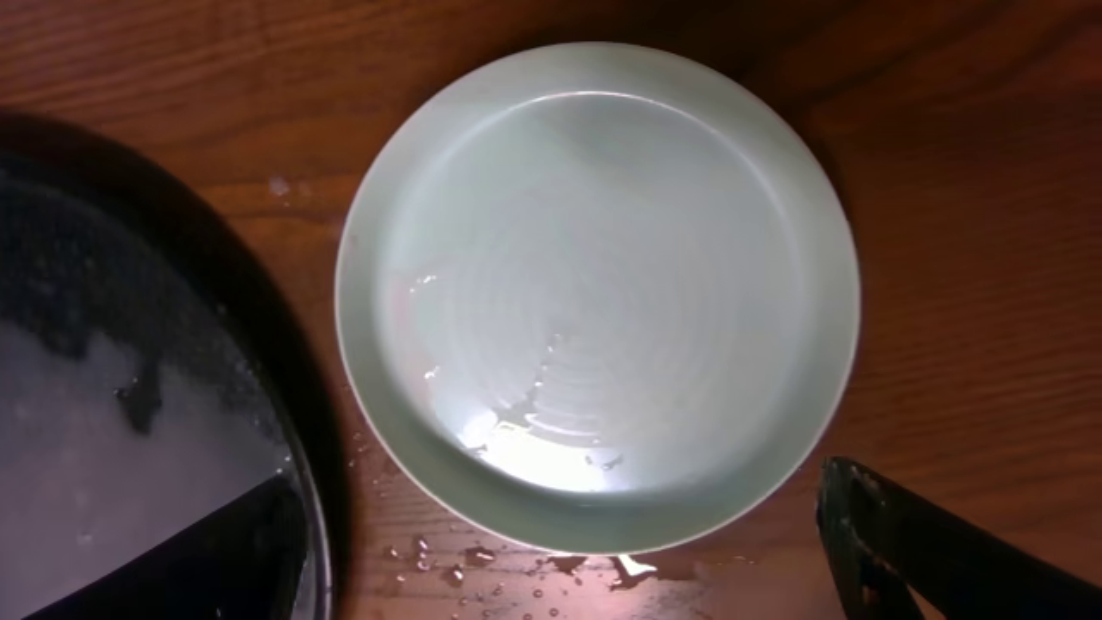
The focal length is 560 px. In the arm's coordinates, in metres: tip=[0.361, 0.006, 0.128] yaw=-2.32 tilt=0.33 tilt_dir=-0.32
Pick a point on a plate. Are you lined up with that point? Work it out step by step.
Plate: at (598, 307)
Going straight down, the gripper lands at: (594, 351)
Gap right in the picture ≈ 0.001 m
Gap up in the picture ≈ 0.018 m
Picture right, in the arm's axes = (cos(yaw), sin(yaw)) = (cos(-2.32), sin(-2.32)) = (-0.681, -0.732)
Picture up, in the arm's axes = (-sin(yaw), cos(yaw)) = (0.732, -0.681)
Move = gap right · picture right + gap up · picture up = 0.001 · (-0.681, -0.732) + 0.018 · (0.732, -0.681) = (0.012, -0.013) m
Goal = tip + move = (0.361, 0.006) + (0.012, -0.013) = (0.373, -0.007) m
Distance to move = √(0.012² + (-0.013)²) = 0.018 m
Lined up (within 0.02 m)? 0.018 < 0.02, so yes
